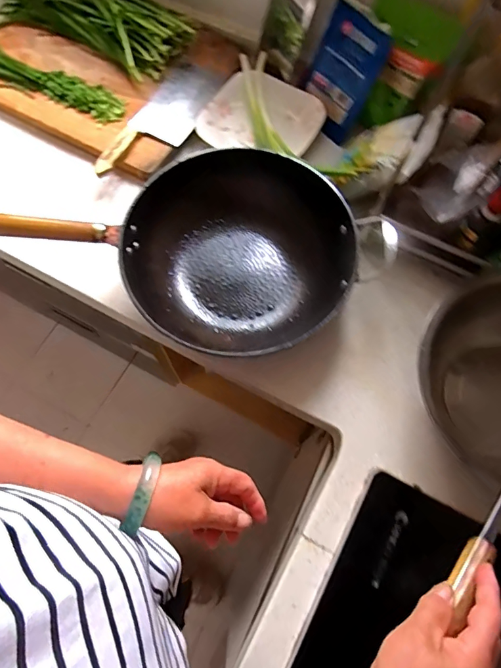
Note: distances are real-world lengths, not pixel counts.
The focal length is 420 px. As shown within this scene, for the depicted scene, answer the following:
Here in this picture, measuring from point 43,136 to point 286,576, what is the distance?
2.713 ft

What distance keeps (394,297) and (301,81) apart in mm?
446

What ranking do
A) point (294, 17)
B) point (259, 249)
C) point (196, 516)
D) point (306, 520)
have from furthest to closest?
point (294, 17) > point (259, 249) > point (306, 520) > point (196, 516)

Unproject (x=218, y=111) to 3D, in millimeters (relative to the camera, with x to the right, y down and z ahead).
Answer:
(-58, -397, 762)

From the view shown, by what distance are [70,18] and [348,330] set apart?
789mm

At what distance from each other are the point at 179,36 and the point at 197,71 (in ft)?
0.204

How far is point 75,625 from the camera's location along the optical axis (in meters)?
0.208

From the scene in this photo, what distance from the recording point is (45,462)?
0.323 m

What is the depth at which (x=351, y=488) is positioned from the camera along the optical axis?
55.6 centimetres

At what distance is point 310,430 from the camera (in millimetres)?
1236

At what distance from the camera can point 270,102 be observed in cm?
77.8

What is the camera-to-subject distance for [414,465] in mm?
562

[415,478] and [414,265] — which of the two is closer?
[415,478]

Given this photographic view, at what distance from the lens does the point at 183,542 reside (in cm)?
124.1

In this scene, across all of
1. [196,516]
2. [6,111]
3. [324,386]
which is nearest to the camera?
[196,516]

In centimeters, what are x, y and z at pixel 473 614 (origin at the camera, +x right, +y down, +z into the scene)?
(16.3, 20.5, 30.8)

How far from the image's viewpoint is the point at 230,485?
1.237 feet

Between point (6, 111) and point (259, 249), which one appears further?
point (6, 111)

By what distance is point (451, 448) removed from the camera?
55.8 cm

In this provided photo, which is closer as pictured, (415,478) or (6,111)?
(415,478)

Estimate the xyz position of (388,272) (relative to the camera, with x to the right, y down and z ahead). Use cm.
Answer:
(22.1, -9.7, 68.3)

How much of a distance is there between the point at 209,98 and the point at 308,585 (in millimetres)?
781

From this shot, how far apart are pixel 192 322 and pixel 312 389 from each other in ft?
0.665
